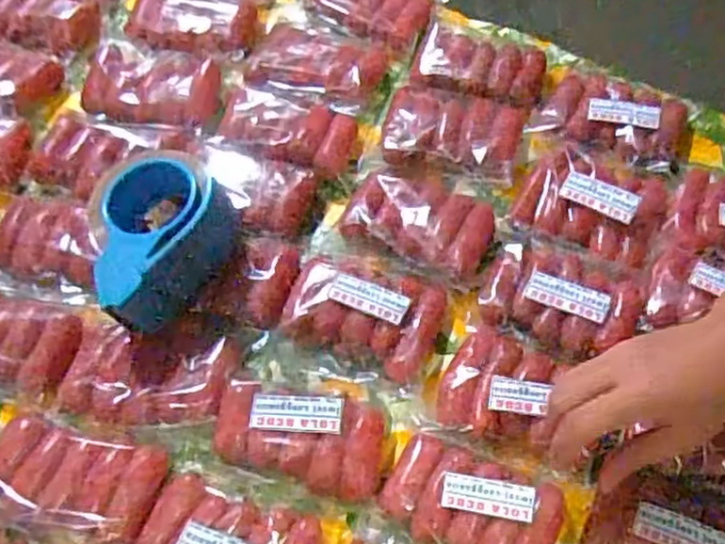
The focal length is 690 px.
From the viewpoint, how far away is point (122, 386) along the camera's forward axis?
57.8cm

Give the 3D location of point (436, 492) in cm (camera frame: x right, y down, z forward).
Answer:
(5.5, 16.4, 50.4)

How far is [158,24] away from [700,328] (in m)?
0.610

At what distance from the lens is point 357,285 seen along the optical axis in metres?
0.593

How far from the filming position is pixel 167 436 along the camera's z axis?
1.860 ft

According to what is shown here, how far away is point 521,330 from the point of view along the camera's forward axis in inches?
22.60

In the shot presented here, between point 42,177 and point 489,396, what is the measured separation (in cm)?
47.3

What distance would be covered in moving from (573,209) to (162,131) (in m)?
0.396

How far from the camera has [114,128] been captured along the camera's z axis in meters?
0.703

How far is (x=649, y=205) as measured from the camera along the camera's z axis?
1.996 feet

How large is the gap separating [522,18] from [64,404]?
0.601m

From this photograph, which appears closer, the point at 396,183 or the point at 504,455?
the point at 504,455

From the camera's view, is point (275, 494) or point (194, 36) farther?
point (194, 36)

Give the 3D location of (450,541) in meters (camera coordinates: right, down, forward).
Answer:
(0.064, 0.195, 0.489)

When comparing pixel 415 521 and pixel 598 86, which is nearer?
pixel 415 521

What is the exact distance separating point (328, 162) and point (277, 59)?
0.133 metres

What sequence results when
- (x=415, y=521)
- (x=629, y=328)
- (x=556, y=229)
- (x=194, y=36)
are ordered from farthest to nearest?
1. (x=194, y=36)
2. (x=556, y=229)
3. (x=629, y=328)
4. (x=415, y=521)

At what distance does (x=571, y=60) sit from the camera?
714 millimetres

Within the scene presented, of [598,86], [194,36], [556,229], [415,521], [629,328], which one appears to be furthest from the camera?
[194,36]

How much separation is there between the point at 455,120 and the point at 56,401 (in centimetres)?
42.6

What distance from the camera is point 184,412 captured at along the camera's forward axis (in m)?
0.568

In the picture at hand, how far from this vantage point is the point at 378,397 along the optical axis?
565 millimetres

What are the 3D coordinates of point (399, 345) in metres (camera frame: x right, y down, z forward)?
(0.032, 0.061, 0.574)
